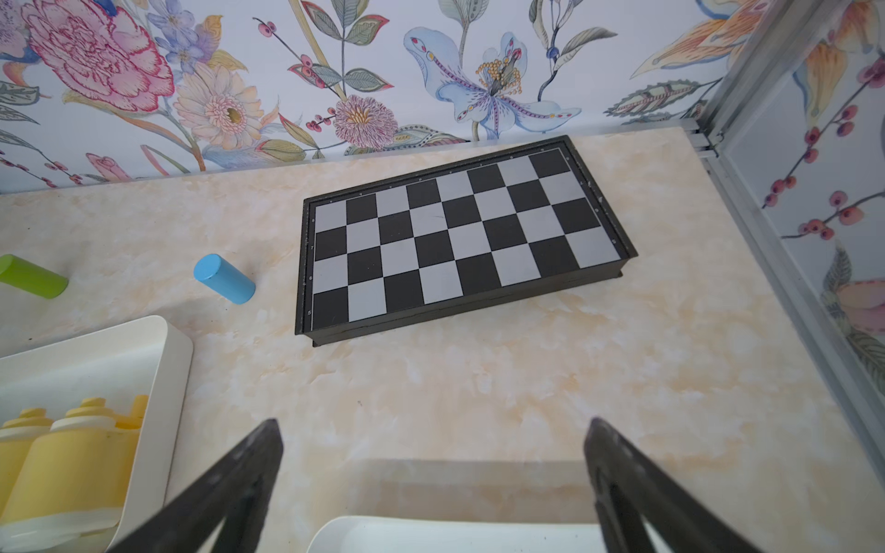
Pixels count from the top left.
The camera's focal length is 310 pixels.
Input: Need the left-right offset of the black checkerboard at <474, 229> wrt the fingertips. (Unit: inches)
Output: 1.6 inches to the right
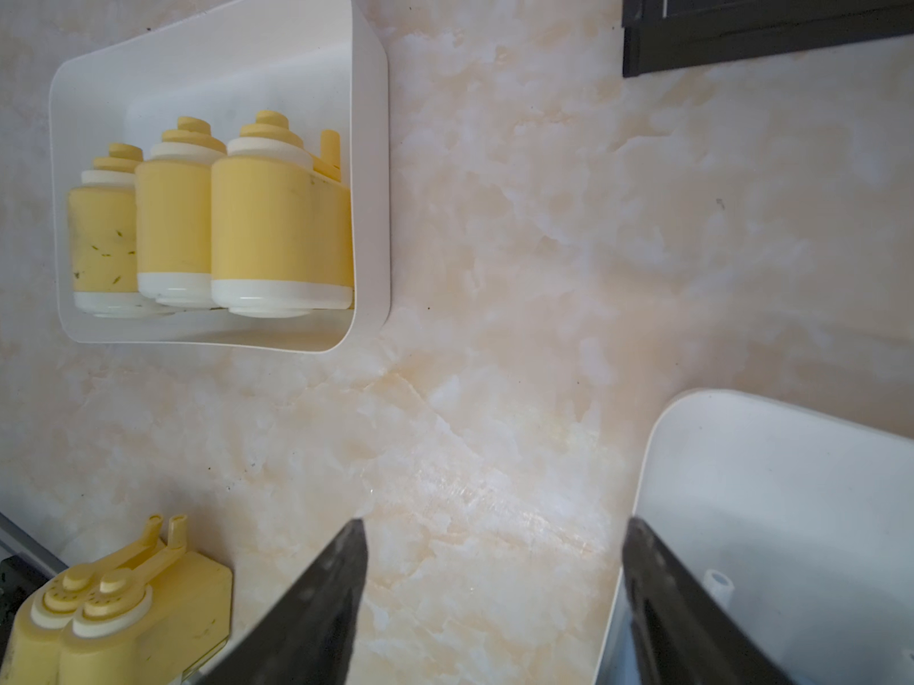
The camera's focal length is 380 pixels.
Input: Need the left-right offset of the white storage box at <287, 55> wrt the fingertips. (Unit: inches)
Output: 5.6 inches to the left
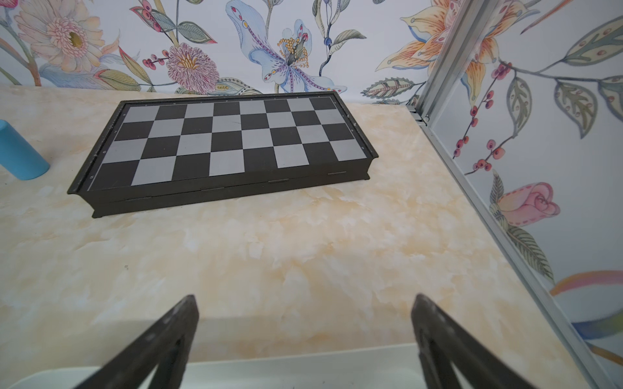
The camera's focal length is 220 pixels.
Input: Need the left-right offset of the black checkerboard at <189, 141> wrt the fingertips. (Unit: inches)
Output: 5.4 inches to the left
